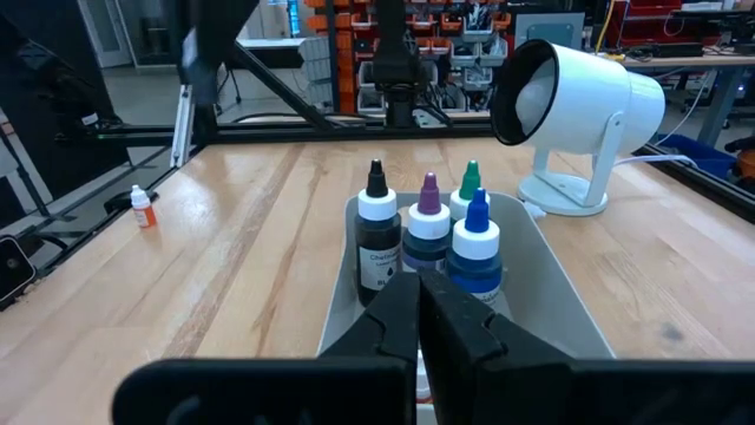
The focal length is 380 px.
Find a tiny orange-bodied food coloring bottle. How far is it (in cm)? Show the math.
Position in the image: (139, 200)
Edge pixels: (134, 184), (148, 226)
Size in pixels = sqrt((148 - 134)**2 + (226 - 184)**2) = 44 px
True size ~ 4.9 cm
Depth = focal length * true size / size in pixels = 380 * 4.9 / 44 = 42.3 cm
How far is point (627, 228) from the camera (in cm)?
41.1
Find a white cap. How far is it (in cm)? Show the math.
Position in the image: (476, 246)
Edge pixels: (453, 237), (498, 241)
Size in pixels = sqrt((498 - 453)**2 + (241 - 237)**2) = 45 px
True size ~ 2.6 cm
Depth = focal length * true size / size in pixels = 380 * 2.6 / 45 = 22.0 cm
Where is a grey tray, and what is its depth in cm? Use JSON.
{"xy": [540, 302], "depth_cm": 24.9}
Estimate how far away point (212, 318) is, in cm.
30.7
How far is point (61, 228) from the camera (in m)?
2.107
